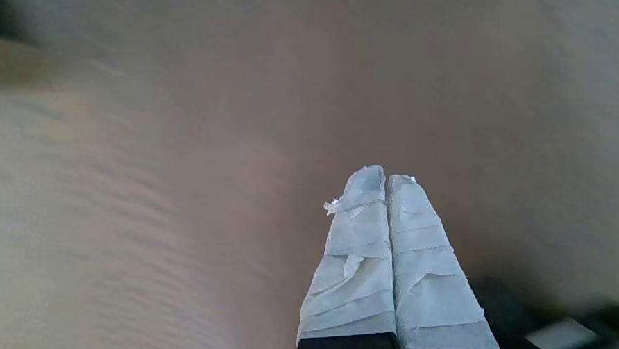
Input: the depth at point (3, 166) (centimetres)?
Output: 52.7
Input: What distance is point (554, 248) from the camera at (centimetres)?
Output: 70.5
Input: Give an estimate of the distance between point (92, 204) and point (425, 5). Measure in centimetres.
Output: 48.9
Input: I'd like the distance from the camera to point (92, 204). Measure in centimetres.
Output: 55.3
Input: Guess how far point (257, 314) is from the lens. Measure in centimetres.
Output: 61.6
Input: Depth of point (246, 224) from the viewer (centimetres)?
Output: 59.4
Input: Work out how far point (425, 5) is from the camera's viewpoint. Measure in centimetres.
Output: 59.8
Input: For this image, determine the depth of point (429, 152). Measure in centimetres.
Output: 63.2
